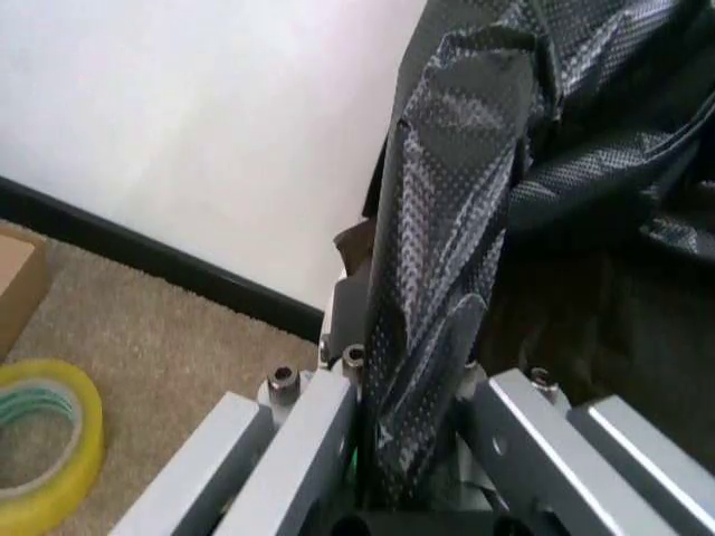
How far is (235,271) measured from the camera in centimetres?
50.5

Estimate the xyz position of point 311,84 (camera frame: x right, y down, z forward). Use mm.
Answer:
(-45, -142, 368)

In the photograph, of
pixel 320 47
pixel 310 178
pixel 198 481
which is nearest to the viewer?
pixel 198 481

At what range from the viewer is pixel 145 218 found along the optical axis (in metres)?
0.464

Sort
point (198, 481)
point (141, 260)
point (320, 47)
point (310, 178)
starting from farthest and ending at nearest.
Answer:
point (141, 260)
point (310, 178)
point (320, 47)
point (198, 481)

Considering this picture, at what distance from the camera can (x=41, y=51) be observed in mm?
362

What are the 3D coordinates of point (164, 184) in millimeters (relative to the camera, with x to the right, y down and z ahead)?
(-231, -77, 437)

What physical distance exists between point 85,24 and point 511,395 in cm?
44.7

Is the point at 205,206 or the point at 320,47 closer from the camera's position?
the point at 320,47

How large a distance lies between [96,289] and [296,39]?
1.160 feet

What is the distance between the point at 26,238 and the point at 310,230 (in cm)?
34.5

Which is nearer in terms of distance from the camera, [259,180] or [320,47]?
[320,47]

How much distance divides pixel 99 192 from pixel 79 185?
0.023m

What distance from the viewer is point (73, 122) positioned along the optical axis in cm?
40.0

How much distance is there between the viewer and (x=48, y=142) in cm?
41.4

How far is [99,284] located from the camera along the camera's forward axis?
0.468m

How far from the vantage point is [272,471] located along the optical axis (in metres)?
0.064

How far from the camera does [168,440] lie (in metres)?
0.411

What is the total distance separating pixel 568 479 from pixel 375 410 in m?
0.040

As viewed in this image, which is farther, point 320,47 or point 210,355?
point 210,355

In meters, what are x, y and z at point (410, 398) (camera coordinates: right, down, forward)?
(0.013, 0.022, 0.084)

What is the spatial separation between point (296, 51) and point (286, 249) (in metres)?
0.192

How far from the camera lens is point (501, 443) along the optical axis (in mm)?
78
